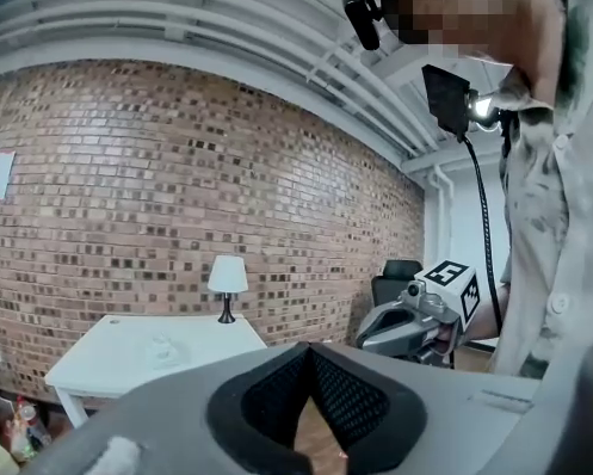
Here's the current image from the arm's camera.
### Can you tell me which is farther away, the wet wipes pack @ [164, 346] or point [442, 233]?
point [442, 233]

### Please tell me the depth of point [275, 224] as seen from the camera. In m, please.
about 1.19m

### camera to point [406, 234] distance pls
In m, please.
about 2.13m

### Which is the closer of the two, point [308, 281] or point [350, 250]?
point [308, 281]

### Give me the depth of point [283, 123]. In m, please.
about 1.26m

